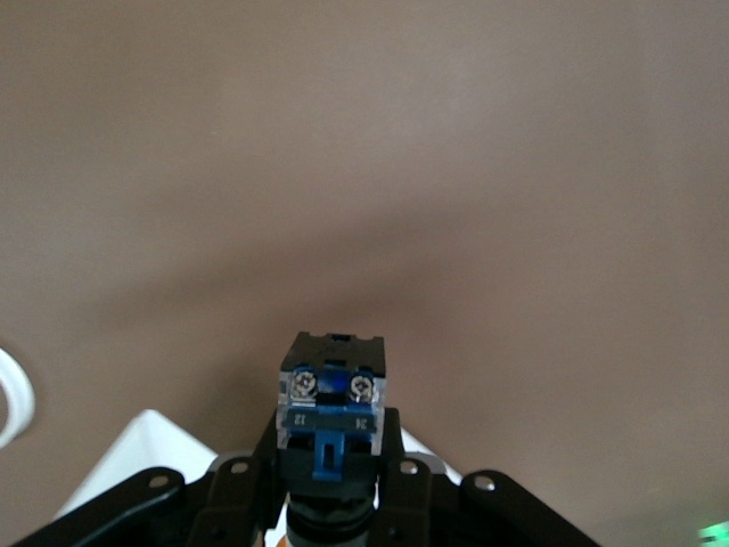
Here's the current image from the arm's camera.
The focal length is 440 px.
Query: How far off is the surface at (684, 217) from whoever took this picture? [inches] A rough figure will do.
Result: 18 in
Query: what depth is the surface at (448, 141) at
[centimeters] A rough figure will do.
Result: 46 cm
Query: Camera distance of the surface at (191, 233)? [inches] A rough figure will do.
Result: 20 in
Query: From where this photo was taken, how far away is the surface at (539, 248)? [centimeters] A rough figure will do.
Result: 48 cm
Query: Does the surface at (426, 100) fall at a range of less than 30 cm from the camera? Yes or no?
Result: no
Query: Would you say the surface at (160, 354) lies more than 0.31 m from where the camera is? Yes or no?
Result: yes
